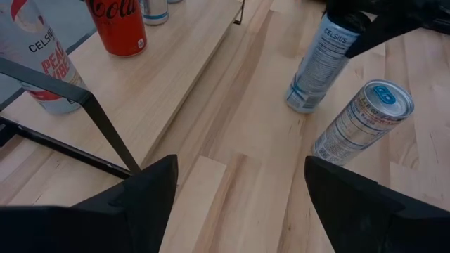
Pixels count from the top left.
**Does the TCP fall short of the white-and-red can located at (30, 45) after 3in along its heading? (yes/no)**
Yes.

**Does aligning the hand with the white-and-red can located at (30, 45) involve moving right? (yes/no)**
No.

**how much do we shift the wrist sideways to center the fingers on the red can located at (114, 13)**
15.6cm to the left to line up with the red can located at (114, 13).

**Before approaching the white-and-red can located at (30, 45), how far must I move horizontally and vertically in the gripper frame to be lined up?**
The in-plane displacement from the gripper axis to the white-and-red can located at (30, 45) amounts to 19.6cm to the left and 5.7cm up.

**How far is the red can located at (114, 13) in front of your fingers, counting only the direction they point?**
Approximately 23.0cm.

